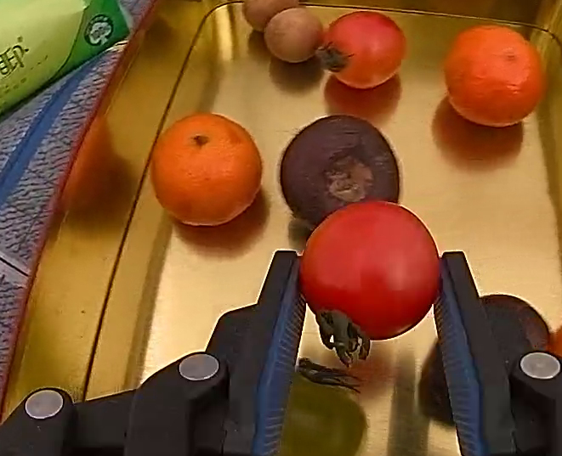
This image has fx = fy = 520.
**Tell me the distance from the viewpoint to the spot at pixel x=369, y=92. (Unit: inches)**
8.3 in

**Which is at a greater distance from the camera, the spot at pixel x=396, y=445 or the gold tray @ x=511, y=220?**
the gold tray @ x=511, y=220

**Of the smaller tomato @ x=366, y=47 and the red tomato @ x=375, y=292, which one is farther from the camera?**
the smaller tomato

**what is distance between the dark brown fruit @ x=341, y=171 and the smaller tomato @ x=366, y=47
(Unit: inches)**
2.3 in

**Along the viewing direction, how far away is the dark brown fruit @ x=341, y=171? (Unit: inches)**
6.5 in

